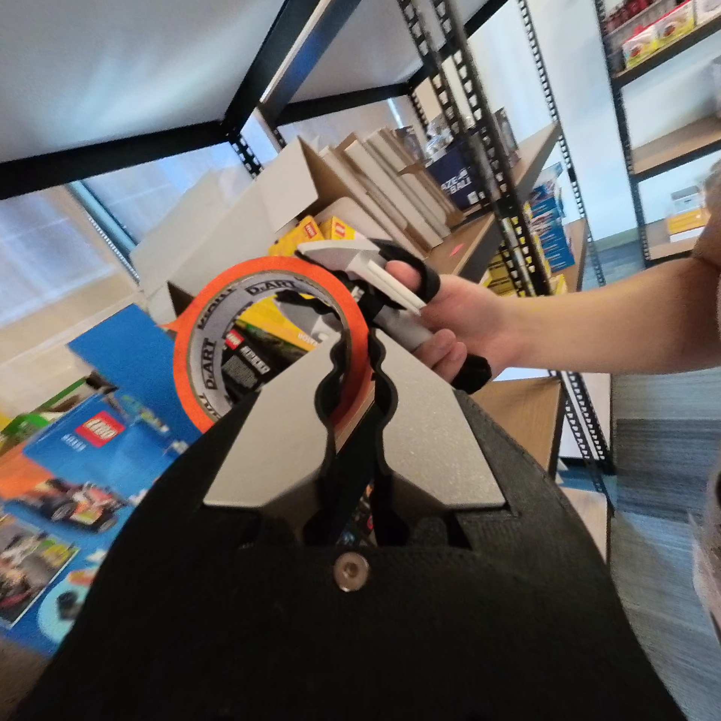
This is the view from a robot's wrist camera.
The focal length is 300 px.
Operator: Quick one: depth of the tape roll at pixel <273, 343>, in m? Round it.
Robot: About 0.44 m.
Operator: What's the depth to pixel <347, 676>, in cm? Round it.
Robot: About 4 cm.
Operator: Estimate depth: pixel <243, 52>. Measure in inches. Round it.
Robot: About 28 in.
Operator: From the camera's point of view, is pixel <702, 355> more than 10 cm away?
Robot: Yes.
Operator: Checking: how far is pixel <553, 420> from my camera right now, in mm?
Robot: About 785 mm.
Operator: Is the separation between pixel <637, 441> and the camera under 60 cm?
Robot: No.
